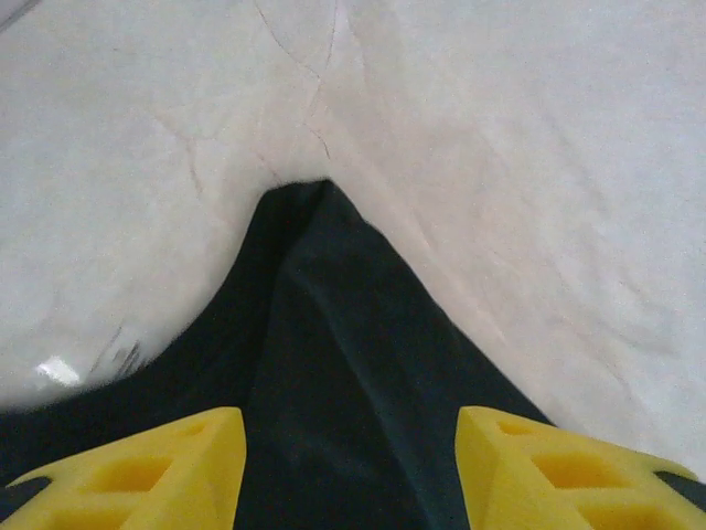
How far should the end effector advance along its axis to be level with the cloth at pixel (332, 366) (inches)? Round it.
4
